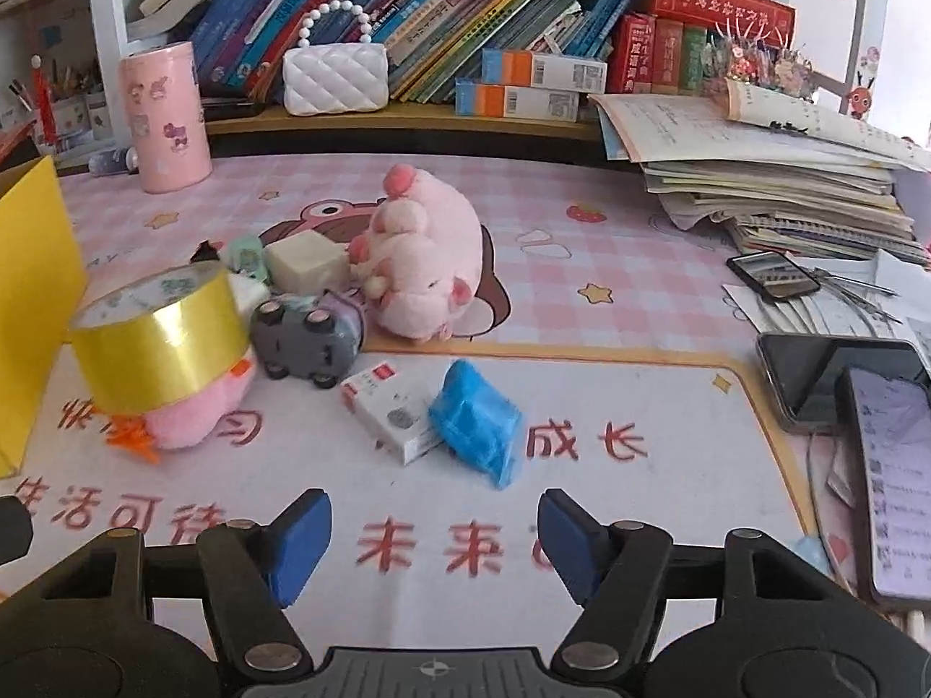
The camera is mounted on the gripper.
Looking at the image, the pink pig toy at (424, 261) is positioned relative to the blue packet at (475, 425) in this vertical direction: up.
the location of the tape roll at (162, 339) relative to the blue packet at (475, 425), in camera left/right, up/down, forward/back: 0.14 metres left, 0.04 metres up and 0.03 metres back
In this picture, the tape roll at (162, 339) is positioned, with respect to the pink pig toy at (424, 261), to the left.
